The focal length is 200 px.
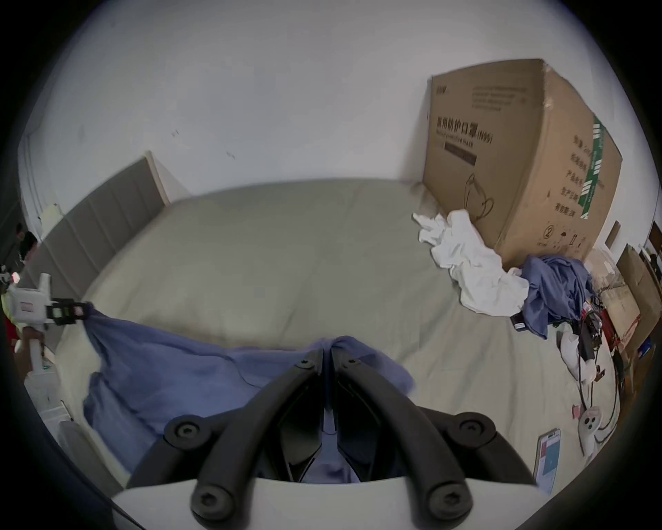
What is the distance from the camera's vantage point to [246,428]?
4.2 centimetres

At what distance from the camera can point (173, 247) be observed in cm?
52.3

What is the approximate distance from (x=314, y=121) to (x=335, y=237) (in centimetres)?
58.0

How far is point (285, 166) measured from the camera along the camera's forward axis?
2.740ft

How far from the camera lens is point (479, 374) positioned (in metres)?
0.217

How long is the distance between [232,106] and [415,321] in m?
1.060

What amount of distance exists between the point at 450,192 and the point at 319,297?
55.5 cm

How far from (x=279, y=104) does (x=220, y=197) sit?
503 millimetres

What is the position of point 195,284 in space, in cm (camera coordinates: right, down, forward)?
(-32.5, 4.5, 39.6)

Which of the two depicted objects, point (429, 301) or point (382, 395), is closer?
point (382, 395)

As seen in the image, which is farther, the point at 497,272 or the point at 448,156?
the point at 448,156

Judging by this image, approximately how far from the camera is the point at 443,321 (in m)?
0.296

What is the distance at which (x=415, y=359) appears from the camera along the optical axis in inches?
10.10

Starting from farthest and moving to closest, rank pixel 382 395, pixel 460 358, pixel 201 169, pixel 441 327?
pixel 201 169
pixel 441 327
pixel 460 358
pixel 382 395

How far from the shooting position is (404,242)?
0.464 m

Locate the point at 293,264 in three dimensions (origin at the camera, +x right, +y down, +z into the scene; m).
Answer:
(-0.082, -0.002, 0.426)

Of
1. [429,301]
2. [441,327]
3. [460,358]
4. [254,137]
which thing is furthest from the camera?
[254,137]

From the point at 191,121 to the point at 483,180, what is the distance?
1238mm

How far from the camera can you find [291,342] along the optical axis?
292 millimetres

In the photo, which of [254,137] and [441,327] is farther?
[254,137]

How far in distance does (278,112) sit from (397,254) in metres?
0.771

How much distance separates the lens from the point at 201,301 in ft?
1.175

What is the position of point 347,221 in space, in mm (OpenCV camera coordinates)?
(45, -127, 547)
